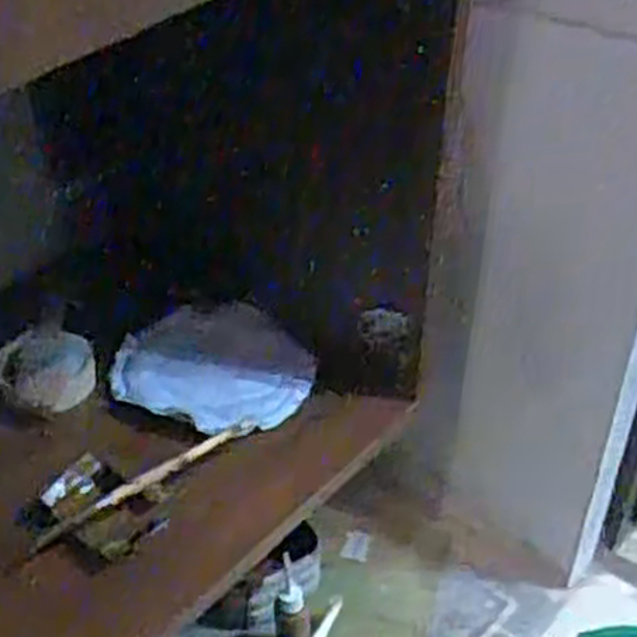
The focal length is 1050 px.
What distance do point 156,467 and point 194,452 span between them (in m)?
0.034

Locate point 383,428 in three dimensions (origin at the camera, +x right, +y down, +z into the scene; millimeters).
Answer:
(61, 108, 1039)

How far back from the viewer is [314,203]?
2.973 feet

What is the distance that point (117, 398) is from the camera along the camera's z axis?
2.979 feet

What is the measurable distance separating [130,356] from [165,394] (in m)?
0.067

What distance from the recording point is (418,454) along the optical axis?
1122mm

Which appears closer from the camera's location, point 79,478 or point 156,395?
point 79,478

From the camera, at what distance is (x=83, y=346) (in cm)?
94.6

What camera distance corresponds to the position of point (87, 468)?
2.765ft

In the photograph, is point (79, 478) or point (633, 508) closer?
point (79, 478)

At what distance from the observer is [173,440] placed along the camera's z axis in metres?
0.886

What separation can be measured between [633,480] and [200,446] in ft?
1.621

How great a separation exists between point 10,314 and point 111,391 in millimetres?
117

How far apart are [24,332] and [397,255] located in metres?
0.355

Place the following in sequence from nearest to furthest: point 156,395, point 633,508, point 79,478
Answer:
point 79,478 → point 156,395 → point 633,508

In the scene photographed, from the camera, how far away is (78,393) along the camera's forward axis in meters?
0.936

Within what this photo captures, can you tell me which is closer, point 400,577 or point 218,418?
point 218,418

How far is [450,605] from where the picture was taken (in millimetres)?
1066

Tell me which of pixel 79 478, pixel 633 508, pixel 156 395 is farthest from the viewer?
pixel 633 508

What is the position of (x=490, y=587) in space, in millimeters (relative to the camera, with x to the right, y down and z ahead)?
(174, 276, 1093)

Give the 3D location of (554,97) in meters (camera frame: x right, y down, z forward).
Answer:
(0.195, -0.184, 0.919)

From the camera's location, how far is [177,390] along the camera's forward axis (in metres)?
0.910

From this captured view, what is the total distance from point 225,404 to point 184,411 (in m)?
0.036
